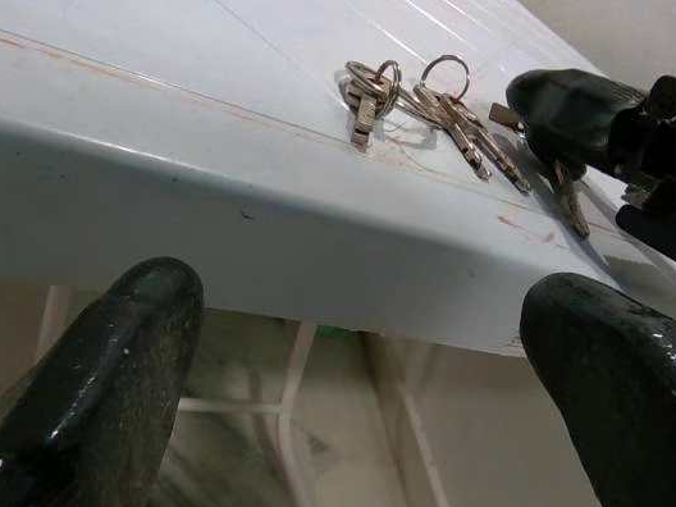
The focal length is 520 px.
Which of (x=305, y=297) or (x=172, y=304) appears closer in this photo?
(x=172, y=304)

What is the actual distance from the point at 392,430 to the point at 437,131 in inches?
34.42

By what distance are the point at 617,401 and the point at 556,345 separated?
18 mm

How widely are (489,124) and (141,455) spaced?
210 mm

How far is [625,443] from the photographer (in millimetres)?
71

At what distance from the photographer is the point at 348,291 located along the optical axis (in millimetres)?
140

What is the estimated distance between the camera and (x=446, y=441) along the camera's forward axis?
0.896 m

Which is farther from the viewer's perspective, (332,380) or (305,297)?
(332,380)

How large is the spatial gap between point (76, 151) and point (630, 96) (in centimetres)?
17.9

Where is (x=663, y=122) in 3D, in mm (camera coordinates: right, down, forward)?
(104, -42, 164)

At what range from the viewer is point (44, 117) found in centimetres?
10.0

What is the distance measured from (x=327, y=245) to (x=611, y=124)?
119 millimetres

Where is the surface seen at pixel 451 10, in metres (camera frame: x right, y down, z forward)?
(0.097, -0.207, 0.435)

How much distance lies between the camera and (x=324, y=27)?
0.749ft

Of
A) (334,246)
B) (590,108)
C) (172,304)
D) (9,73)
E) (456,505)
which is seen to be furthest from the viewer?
(456,505)

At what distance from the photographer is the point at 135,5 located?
0.153 m

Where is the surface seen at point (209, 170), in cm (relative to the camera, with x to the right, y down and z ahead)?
(-2.8, -1.8, 11.3)

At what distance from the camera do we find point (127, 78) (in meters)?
0.123

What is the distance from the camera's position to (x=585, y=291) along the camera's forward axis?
0.088m

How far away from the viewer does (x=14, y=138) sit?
0.095m

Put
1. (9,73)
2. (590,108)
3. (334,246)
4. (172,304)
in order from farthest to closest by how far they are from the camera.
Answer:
(590,108) > (334,246) > (9,73) > (172,304)

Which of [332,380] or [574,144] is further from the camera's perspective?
[332,380]

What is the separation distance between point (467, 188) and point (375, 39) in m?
0.117
